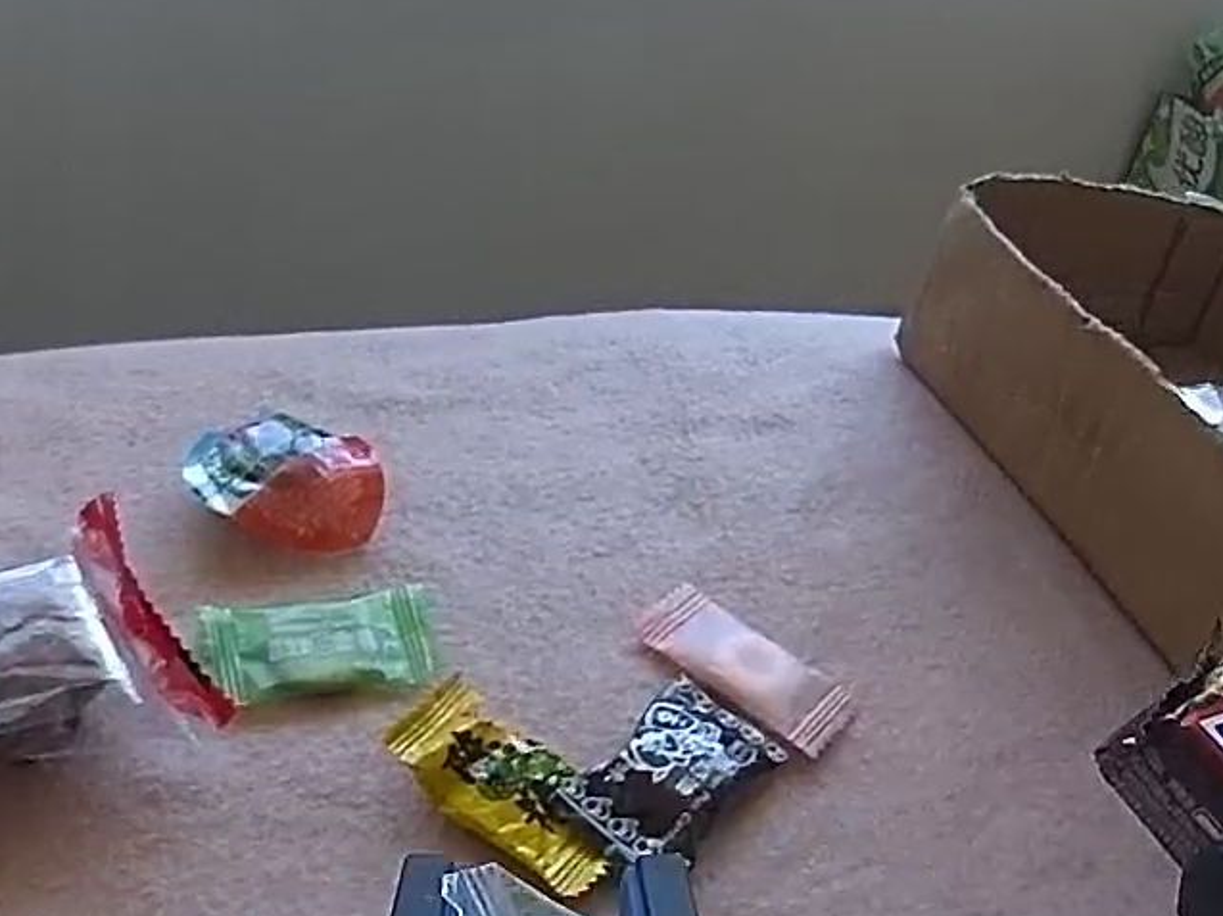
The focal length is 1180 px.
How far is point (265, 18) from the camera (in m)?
0.60
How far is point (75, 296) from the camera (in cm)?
68.2
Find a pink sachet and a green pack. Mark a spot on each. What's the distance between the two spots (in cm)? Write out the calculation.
Pink sachet: pixel (795, 701), depth ~ 24.6 cm
Green pack: pixel (369, 640), depth ~ 23.7 cm
Gap in the image plane ~ 8.9 cm
Depth gap = 24.6 - 23.7 = 0.9 cm
Distance = sqrt(gap in the image plane**2 + depth gap**2) = sqrt(8.9**2 + 0.9**2) = 8.9 cm
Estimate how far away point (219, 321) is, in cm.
73.2
